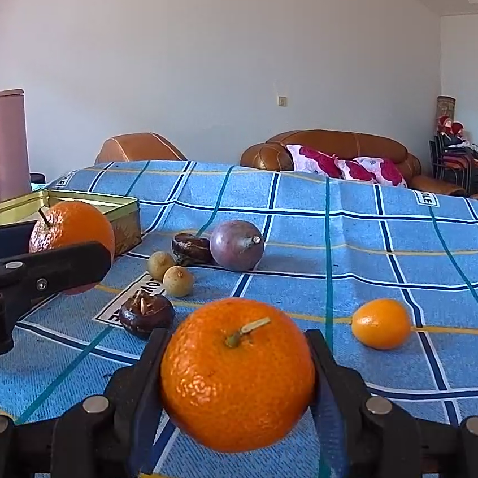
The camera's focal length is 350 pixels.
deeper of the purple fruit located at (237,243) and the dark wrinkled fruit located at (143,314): the purple fruit
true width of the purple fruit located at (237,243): 5.0cm
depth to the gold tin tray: 36.1cm
